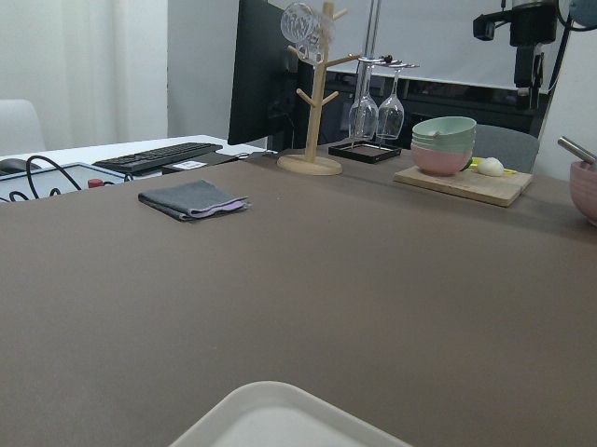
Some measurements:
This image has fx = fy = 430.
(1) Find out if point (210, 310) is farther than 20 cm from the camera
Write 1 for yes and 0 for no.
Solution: 1
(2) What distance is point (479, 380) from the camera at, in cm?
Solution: 33.8 cm.
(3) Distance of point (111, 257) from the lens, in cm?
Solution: 46.9 cm.
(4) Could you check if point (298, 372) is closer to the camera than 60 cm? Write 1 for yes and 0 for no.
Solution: 1
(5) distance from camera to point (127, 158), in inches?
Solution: 47.6 in.
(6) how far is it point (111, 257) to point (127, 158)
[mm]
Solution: 820 mm.
